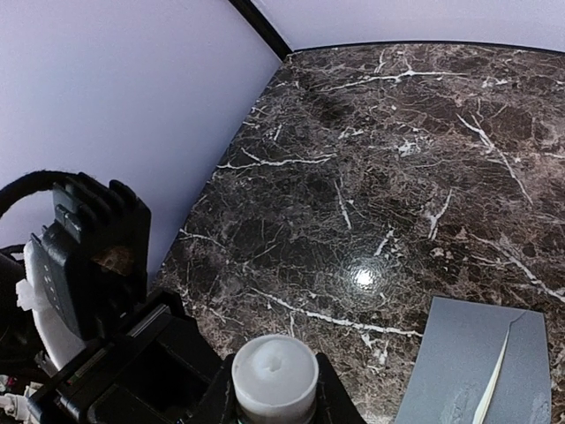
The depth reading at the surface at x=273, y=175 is 53 cm.
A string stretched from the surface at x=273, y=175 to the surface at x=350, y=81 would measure 23 cm.
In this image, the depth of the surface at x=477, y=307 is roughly 26 cm.
